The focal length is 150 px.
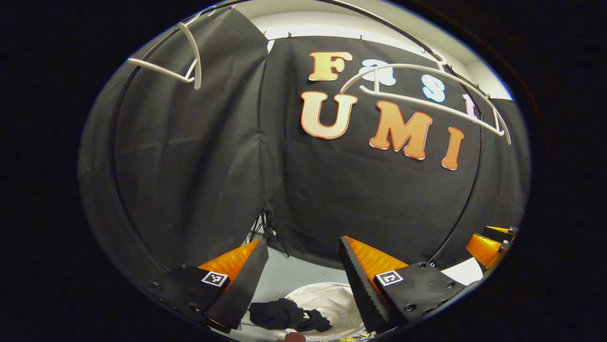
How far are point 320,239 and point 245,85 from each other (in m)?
1.251

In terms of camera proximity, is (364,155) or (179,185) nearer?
(179,185)

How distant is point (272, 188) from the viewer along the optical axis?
1.017 m

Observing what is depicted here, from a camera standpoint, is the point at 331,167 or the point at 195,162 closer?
the point at 195,162

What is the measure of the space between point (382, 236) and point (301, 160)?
30.41 inches

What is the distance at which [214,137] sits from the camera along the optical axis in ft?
2.091

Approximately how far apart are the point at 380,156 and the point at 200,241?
109.9 cm

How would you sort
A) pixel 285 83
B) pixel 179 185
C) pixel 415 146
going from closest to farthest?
pixel 179 185
pixel 415 146
pixel 285 83

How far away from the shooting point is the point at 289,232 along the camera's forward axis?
3.409 ft

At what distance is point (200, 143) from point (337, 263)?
4.116ft

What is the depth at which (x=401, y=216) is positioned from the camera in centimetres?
73.1

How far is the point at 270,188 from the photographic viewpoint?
1.015 m

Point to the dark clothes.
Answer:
(284, 314)

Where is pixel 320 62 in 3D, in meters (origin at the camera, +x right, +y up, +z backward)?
(0.110, 0.757, -0.691)

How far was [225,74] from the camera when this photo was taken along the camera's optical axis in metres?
0.561

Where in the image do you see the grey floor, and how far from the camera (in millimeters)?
(296, 275), 854 millimeters

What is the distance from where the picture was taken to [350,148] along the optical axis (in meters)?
0.781

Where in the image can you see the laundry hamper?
(332,297)

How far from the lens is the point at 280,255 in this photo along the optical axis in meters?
1.024

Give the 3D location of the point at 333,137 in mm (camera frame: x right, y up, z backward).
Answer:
(165, 215, -794)
